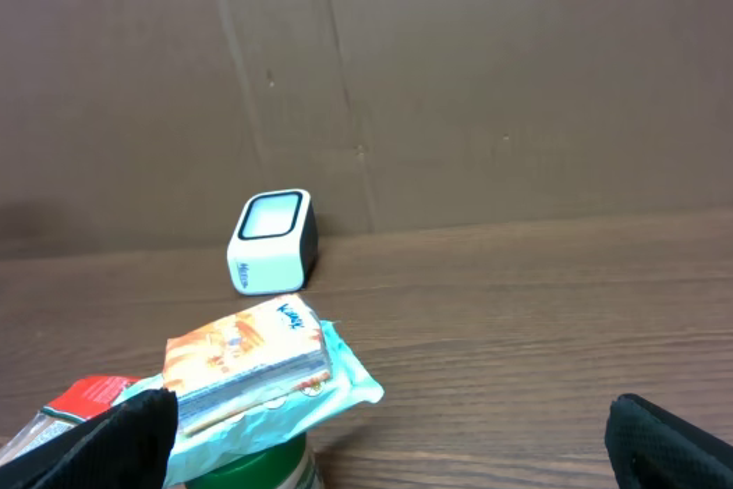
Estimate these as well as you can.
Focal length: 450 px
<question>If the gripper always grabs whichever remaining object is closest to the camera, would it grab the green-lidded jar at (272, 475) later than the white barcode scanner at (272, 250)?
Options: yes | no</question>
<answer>no</answer>
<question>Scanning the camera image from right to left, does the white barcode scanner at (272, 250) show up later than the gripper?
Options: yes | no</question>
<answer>yes</answer>
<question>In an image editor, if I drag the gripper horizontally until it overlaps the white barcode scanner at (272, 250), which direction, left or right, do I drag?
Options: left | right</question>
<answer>left</answer>
